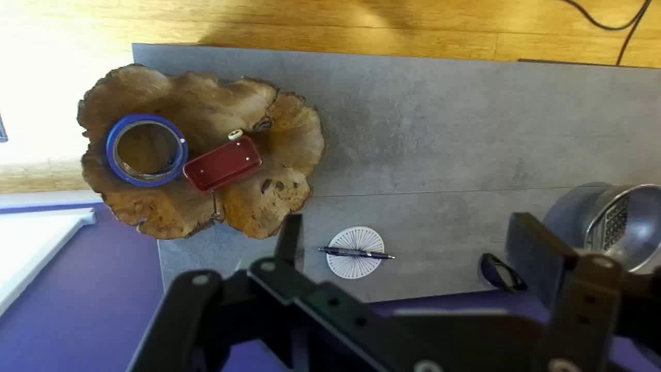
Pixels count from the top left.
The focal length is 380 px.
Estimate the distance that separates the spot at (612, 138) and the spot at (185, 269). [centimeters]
~79 centimeters
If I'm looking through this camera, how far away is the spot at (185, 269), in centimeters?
~62 centimeters
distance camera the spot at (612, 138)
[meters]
~0.70 meters
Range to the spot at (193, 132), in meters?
~0.52 meters
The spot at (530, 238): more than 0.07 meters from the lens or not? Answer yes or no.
yes
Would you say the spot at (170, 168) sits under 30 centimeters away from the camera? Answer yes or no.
no
